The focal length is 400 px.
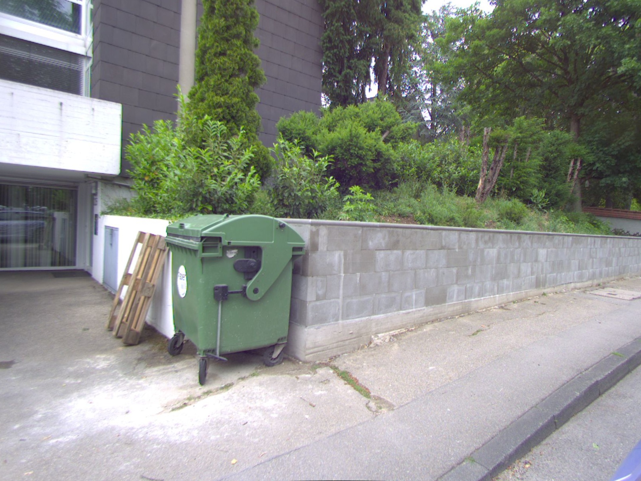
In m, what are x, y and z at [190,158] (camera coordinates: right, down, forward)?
(-1.53, -0.94, 4.77)

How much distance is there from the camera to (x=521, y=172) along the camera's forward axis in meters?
12.2

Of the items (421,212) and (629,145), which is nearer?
(421,212)

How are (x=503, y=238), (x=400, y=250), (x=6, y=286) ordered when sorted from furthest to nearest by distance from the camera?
1. (x=6, y=286)
2. (x=503, y=238)
3. (x=400, y=250)

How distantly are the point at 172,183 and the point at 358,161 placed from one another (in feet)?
10.9

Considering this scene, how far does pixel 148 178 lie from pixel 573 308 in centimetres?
752

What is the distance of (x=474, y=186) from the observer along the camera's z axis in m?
12.0

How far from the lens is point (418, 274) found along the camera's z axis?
5.13 m

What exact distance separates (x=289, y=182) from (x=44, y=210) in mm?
7210

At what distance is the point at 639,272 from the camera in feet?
38.8

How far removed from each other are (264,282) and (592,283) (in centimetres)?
897

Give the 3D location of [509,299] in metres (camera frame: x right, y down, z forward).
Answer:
(3.27, 0.97, 6.73)

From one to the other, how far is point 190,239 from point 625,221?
24384mm

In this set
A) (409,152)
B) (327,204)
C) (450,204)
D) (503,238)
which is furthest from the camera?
(409,152)

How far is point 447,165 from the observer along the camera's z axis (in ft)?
38.4

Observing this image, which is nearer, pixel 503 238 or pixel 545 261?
pixel 503 238

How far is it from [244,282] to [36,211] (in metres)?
8.51

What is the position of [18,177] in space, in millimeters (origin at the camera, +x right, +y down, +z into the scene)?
(-6738, -1354, 9215)

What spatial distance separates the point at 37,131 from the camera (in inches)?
280

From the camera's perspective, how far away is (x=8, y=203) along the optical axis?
938cm

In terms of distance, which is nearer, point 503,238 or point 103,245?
point 503,238

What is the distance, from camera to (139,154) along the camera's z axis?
725 cm

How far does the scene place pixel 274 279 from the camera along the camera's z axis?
371cm
